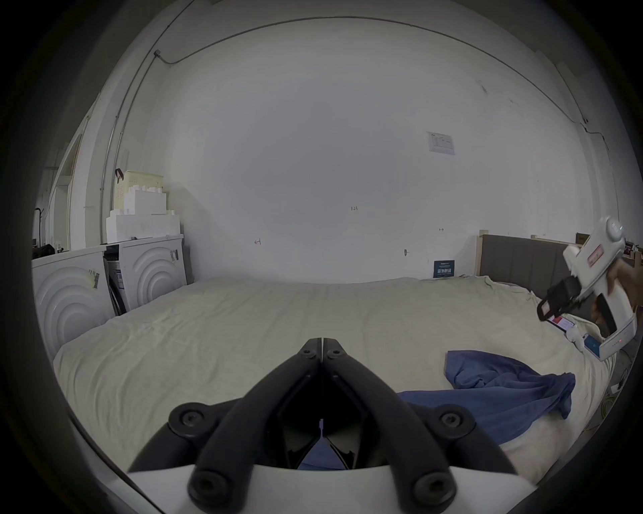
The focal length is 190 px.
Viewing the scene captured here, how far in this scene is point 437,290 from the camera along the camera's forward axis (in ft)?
2.888

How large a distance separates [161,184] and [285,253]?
1207mm

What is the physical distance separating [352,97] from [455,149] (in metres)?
0.840

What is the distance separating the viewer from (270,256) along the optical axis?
1.242m

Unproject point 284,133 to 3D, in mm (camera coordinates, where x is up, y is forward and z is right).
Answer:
(853, 1108, -258)

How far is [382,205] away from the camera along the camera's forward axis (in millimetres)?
1135

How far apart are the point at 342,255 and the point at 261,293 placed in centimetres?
55.1

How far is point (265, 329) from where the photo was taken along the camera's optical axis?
59.0 cm

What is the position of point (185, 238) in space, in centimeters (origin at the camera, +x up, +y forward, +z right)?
(15.9, 128.3, -111.5)

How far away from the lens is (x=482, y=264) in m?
0.999

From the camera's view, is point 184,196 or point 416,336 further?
point 184,196

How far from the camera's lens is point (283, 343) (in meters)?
0.510

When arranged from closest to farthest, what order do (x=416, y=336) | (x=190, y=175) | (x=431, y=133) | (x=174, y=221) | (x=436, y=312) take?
(x=416, y=336) → (x=436, y=312) → (x=431, y=133) → (x=174, y=221) → (x=190, y=175)

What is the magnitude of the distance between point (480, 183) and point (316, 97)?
4.487 feet

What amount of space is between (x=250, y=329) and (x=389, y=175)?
3.765 ft

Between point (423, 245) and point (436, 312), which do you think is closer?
point (436, 312)

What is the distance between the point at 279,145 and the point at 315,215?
555 mm

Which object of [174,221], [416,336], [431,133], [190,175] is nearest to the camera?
[416,336]

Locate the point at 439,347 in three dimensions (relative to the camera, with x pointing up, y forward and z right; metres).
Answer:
(-0.256, 0.436, 0.333)

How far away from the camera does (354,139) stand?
1082 mm

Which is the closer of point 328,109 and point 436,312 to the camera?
point 436,312

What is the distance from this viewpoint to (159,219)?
95.3 cm

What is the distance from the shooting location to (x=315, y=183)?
3.774 ft
